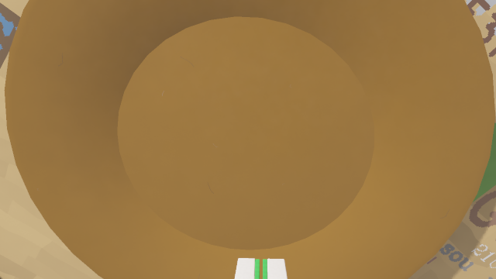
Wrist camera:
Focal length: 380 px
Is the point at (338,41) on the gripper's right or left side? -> right
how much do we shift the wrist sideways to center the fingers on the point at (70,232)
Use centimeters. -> 9.6 cm left
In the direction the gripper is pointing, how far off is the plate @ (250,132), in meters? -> about 0.058 m
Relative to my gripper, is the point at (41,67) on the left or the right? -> left
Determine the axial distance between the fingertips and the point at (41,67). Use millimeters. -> about 51 mm
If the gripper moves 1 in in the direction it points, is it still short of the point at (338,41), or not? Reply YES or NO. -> YES
